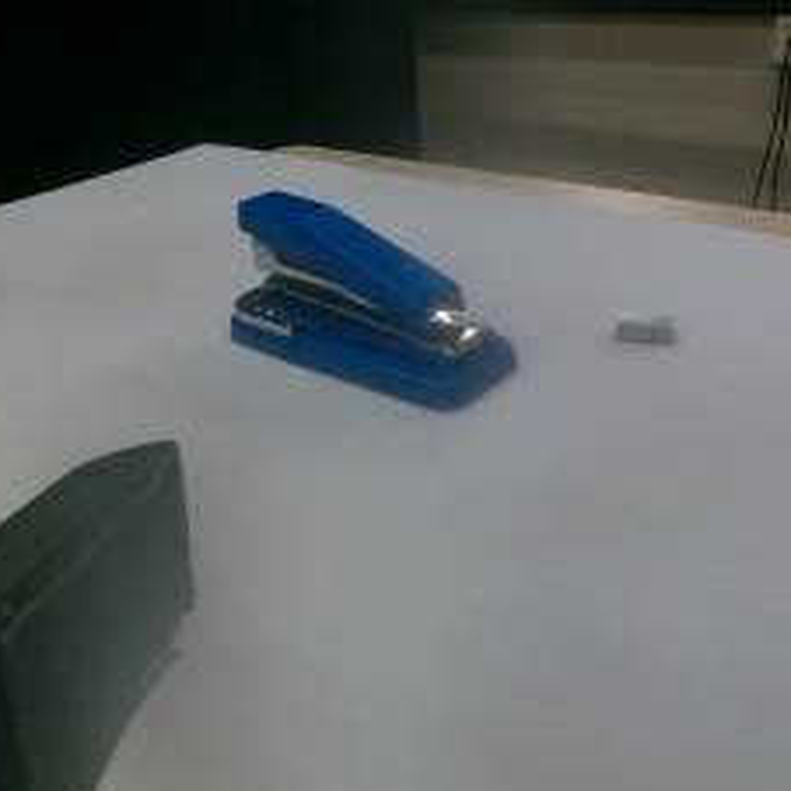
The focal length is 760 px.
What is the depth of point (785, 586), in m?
0.208
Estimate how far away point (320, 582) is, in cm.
21.8
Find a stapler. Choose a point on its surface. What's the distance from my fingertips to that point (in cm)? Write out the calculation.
Where the fingertips would meet: at (527, 477), depth: about 11.2 cm
Stapler: at (351, 309), depth: about 31.6 cm
Forward = object depth - fingertip depth = 31.6 - 11.2 = 20.4 cm
Right of the fingertips: about -5.6 cm
Down from the fingertips: about -5.5 cm
Distance = sqrt(forward^2 + right^2 + down^2) = sqrt(20.4^2 + (-5.6)^2 + (-5.5)^2) = 21.9 cm
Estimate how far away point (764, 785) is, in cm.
16.1
